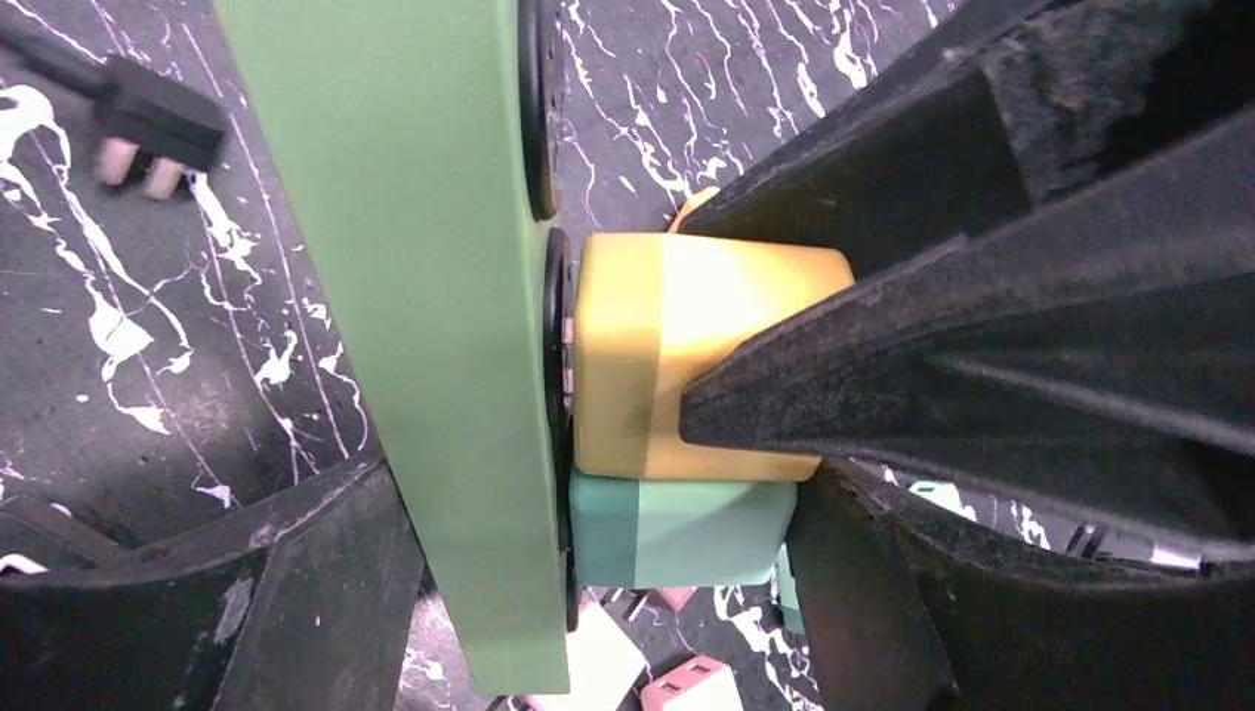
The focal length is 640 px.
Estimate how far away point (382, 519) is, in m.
0.113
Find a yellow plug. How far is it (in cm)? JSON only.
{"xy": [666, 356], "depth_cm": 9.2}
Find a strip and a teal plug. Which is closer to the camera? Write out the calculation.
Strip: pixel (444, 296), depth: about 8.3 cm
Teal plug: pixel (672, 526), depth: about 11.7 cm
Depths: 8.3 < 11.7
Closer to the camera: strip
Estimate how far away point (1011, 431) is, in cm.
8.8
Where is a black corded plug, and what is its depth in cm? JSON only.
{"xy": [154, 119], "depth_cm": 19.6}
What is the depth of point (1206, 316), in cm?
6.7
